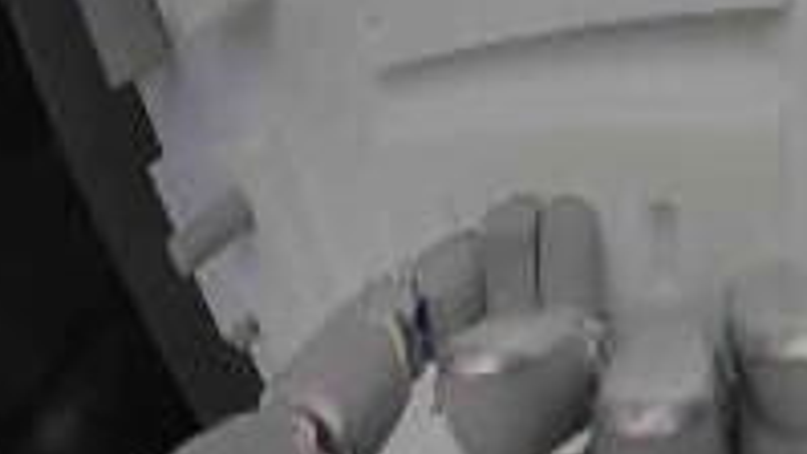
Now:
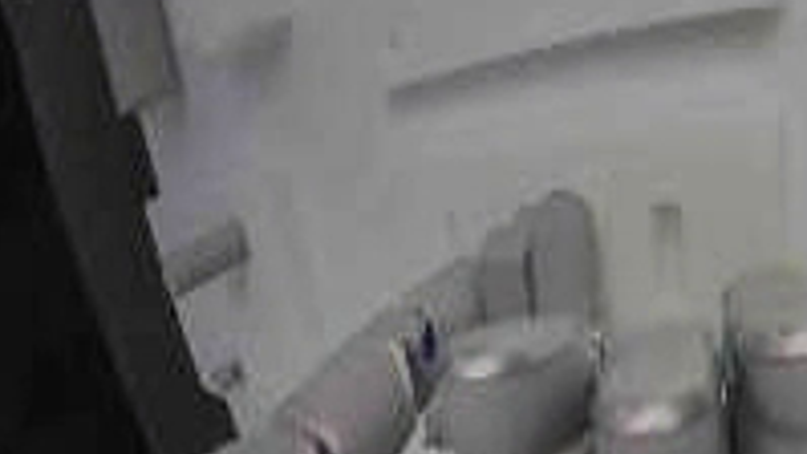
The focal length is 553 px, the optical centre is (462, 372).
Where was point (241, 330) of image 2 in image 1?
[254, 293]
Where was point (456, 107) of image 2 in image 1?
[447, 86]
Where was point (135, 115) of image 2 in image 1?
[131, 82]
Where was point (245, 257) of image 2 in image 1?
[250, 226]
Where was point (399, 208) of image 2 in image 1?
[397, 185]
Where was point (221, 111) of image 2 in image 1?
[213, 80]
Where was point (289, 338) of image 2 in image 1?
[300, 300]
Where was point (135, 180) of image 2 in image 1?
[138, 143]
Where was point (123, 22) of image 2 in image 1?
[106, 1]
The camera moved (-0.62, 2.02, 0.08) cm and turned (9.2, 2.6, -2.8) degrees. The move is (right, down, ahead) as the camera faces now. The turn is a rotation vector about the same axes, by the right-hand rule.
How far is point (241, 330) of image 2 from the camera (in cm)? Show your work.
Same point in image 1: (254, 293)
Lens distortion: too large to triangulate
Depth by eye: about 25.5 cm
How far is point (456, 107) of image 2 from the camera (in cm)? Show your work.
Same point in image 1: (447, 86)
Lens distortion: too large to triangulate
Depth by eye: about 14.4 cm
